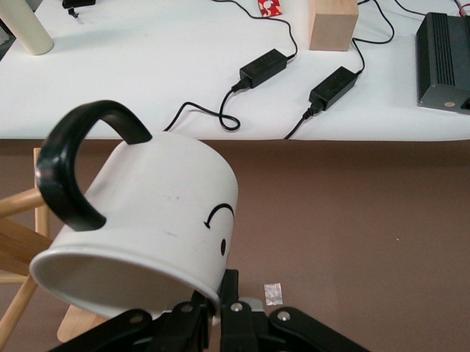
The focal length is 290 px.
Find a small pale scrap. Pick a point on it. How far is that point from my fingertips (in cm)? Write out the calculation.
Where the fingertips would meet: pixel (219, 286), depth ≈ 16.4 cm
Small pale scrap: pixel (273, 292), depth ≈ 42.1 cm
Forward = object depth - fingertip depth = 42.1 - 16.4 = 25.7 cm
Right of the fingertips ≈ 6.4 cm
Down from the fingertips ≈ 10.7 cm
Total distance = sqrt(forward^2 + right^2 + down^2) = sqrt(25.7^2 + 6.4^2 + 10.7^2) = 28.6 cm
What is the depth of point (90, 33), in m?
0.783
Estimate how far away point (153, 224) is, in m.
0.122
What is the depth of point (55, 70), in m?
0.713
